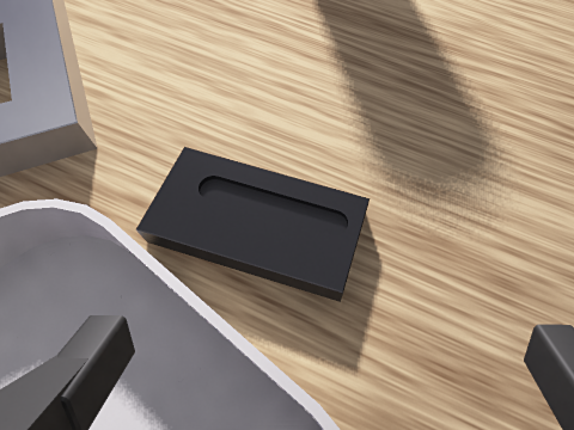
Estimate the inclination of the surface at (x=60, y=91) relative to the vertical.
90 degrees.
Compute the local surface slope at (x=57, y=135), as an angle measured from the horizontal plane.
90 degrees.
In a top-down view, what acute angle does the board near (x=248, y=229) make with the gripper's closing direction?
16 degrees.
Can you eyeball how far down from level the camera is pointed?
63 degrees.
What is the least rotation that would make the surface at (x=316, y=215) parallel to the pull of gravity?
89 degrees.
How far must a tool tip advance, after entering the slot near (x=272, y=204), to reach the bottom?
0.3 centimetres.
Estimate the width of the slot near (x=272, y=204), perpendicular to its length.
1.3 centimetres.
